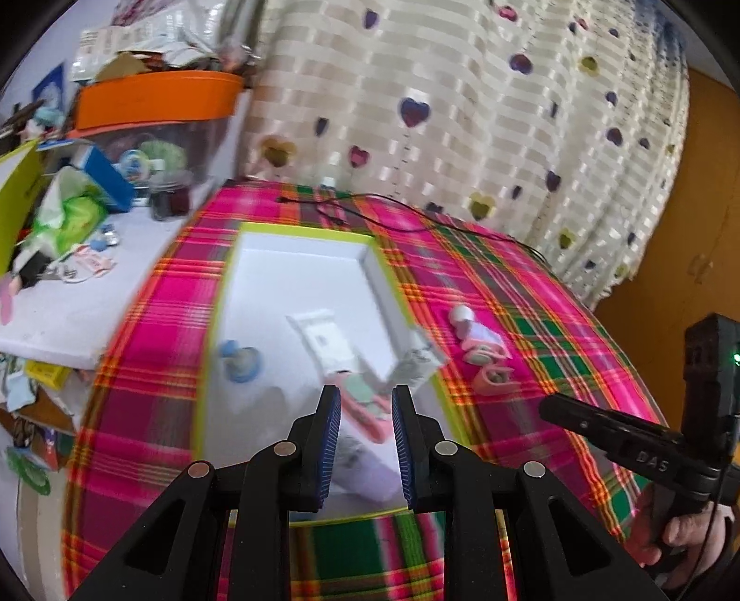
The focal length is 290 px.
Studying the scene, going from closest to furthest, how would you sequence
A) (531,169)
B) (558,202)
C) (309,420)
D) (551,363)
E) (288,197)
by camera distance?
(309,420) → (551,363) → (288,197) → (531,169) → (558,202)

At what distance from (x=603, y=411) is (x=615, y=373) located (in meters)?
0.320

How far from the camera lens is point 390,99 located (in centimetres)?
47.6

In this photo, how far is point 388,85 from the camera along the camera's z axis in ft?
1.503

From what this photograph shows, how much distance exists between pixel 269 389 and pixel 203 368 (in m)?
0.051

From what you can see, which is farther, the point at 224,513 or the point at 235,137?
the point at 235,137

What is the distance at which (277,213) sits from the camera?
40.8 cm

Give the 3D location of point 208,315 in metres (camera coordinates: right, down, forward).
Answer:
(-0.135, 0.011, 0.215)

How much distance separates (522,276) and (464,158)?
305mm

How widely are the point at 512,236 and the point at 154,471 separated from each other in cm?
89.7

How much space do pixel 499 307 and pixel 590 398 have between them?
0.587 ft

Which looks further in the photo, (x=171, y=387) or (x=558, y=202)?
(x=558, y=202)

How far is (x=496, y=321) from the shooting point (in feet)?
1.104

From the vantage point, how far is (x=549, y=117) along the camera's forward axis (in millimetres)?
522

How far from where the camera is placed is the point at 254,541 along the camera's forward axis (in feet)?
0.137

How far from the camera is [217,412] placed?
0.501 ft

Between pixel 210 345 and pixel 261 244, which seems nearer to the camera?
pixel 210 345

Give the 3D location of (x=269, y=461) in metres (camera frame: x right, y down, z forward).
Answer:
(-0.029, 0.046, 0.070)

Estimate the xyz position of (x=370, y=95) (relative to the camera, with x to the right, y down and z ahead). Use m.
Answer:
(0.002, -0.413, 0.474)

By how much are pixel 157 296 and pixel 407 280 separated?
27.6 centimetres

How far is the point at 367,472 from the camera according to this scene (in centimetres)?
13.3

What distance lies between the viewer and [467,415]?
21.0cm

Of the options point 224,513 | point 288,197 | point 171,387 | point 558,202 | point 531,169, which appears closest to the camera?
point 224,513
